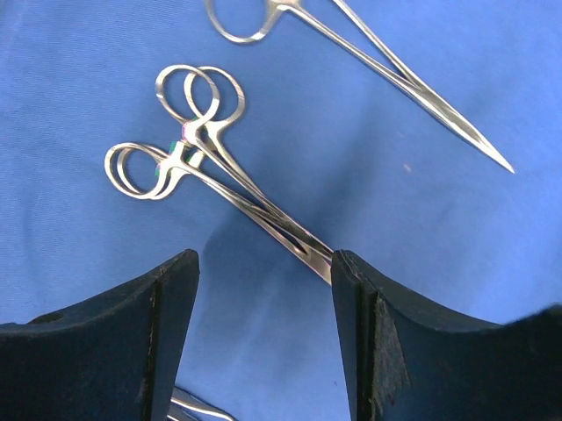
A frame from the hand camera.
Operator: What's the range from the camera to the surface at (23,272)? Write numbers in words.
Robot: Seventeen centimetres
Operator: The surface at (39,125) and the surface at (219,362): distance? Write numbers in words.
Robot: Fourteen centimetres
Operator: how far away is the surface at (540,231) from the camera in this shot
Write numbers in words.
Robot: Seventeen centimetres
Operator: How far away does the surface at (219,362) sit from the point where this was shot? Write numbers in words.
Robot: Seventeen centimetres
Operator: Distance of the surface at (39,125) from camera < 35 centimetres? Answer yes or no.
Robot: Yes
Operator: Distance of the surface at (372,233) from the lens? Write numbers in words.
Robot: Sixteen centimetres
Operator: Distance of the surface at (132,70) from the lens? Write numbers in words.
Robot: Fifteen centimetres
